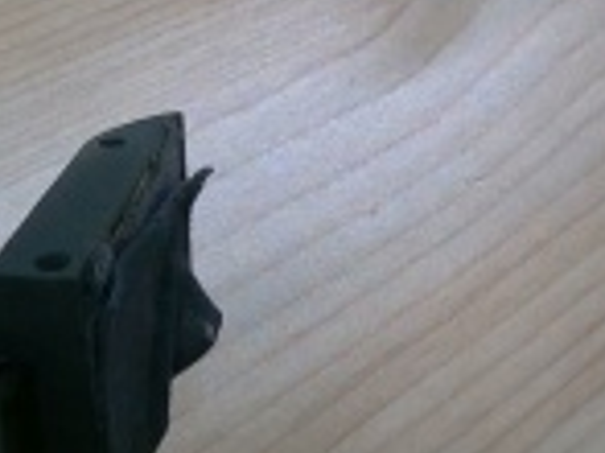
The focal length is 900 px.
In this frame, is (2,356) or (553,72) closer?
(2,356)

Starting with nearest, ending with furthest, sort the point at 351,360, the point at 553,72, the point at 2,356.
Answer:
the point at 2,356 → the point at 351,360 → the point at 553,72

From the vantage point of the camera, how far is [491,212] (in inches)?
6.11

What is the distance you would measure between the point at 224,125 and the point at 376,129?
27 millimetres

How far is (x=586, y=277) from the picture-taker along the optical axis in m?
0.155

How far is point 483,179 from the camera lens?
6.18 inches

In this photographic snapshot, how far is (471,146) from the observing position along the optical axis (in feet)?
0.519

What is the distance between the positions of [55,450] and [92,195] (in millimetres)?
23

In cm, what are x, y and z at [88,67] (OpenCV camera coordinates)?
(-3.5, -2.7, 14.9)

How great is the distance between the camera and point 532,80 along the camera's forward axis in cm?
16.5

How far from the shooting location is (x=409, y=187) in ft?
0.504

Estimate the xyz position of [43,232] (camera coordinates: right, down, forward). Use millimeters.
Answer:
(-22, 0, 78)

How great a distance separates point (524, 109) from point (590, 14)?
2.7cm

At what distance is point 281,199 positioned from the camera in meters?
0.149

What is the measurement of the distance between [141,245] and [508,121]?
0.096 metres

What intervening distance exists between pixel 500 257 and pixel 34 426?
3.80 inches

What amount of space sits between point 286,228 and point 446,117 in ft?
0.120

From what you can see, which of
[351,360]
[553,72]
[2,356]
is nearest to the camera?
[2,356]

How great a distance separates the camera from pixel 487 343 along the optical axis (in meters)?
0.148

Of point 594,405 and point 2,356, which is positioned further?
point 594,405

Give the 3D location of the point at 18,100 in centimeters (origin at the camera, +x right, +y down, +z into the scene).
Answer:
(-4.6, -2.0, 14.5)

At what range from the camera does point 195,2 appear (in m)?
0.156
